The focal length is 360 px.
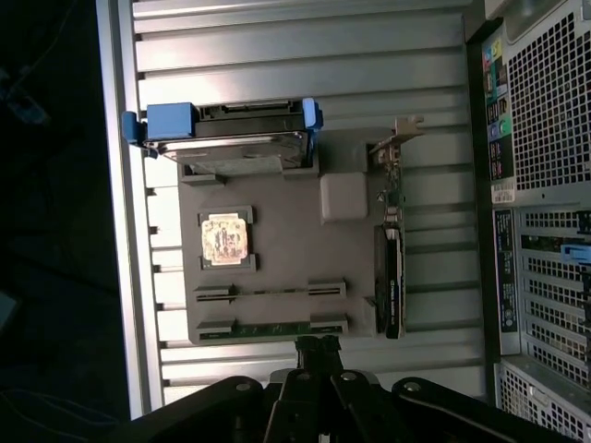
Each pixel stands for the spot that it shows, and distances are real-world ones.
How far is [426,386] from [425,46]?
1.176 ft

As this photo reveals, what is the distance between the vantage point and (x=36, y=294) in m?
1.198

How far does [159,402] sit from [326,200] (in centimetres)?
29.6

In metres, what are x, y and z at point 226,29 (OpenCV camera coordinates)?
(-0.069, -0.200, 0.367)

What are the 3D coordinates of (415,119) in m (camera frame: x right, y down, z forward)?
(0.080, -0.071, 0.240)

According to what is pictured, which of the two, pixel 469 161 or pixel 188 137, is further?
pixel 469 161

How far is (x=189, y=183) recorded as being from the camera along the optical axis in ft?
1.101

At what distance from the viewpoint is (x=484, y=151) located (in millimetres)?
345

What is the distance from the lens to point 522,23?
0.926ft

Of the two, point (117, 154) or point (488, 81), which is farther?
point (117, 154)

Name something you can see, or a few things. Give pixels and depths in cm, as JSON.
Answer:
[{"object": "processor chip", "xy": [224, 239], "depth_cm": 34.9}, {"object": "hard drive", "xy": [235, 138], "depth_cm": 21.6}]

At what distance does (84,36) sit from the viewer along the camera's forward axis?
1.197 meters

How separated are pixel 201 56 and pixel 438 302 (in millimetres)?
346

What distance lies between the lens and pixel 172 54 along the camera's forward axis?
1.209 ft

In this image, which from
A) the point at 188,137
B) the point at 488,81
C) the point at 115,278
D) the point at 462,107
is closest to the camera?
the point at 188,137

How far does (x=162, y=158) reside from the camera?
1.217 ft

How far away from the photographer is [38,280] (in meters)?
1.194

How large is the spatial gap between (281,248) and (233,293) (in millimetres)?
64
